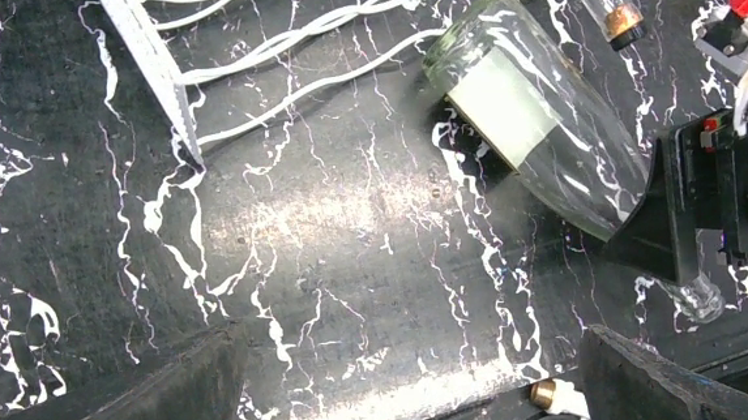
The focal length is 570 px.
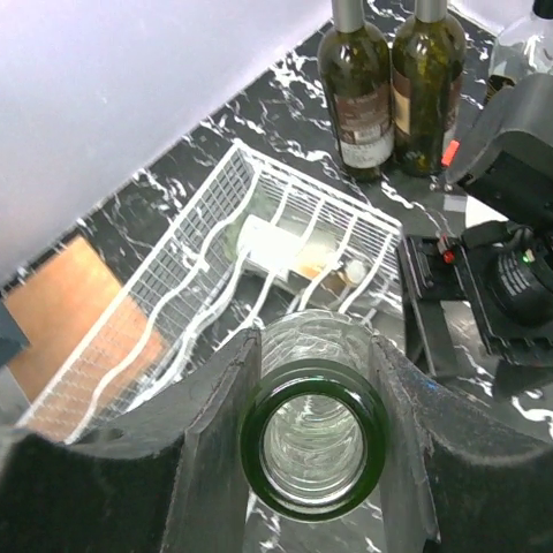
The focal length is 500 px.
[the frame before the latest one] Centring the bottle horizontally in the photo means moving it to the left.
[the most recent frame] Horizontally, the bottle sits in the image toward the right.
